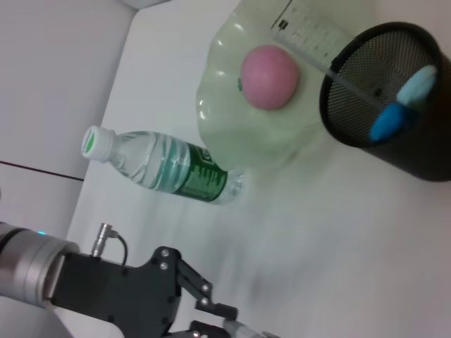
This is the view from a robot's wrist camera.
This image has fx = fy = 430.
Input: Depth to the bottle at (163, 167), please.
Output: about 42.3 centimetres
Input: Find the true width of the bottle at (163, 167).
Output: about 5.8 centimetres
Input: Check the length of the bottle at (163, 167).
Output: about 17.7 centimetres
